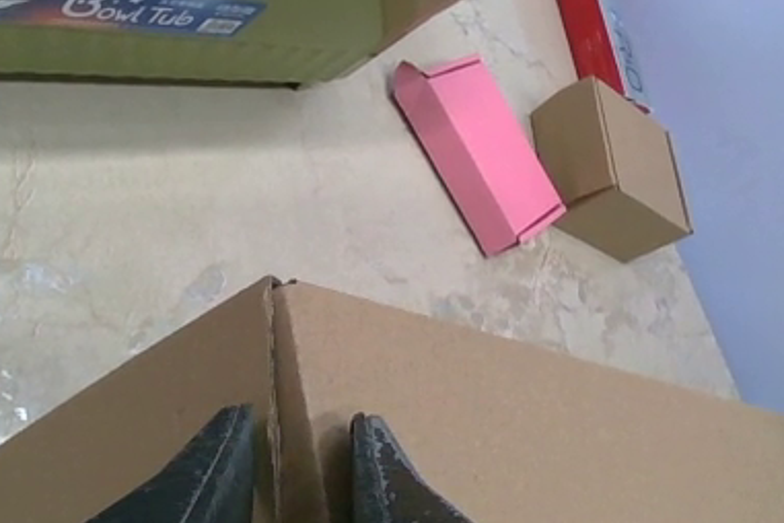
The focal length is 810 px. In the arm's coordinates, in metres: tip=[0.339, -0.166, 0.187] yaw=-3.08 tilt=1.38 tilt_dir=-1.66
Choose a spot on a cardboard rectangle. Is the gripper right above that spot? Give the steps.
Cardboard rectangle: at (461, 118)
Going straight down, the gripper lands at: (300, 427)
Error right in the image ≈ 0.234 m
Error up in the image ≈ 0.302 m
Image right, in the arm's axes = (cos(yaw), sin(yaw)) = (cos(-3.08), sin(-3.08)) = (-0.998, -0.062)
Image up, in the arm's axes = (-sin(yaw), cos(yaw)) = (0.062, -0.998)
Move = error right * image right + error up * image up = 0.234 * (-0.998, -0.062) + 0.302 * (0.062, -0.998) = (-0.215, -0.316) m
New position = tip + move = (0.339, -0.166) + (-0.215, -0.316) = (0.124, -0.482) m
Length of the move = sqrt((-0.215)^2 + (-0.316)^2) = 0.382 m
Lined up (within 0.02 m)? 0.382 >= 0.02, so no
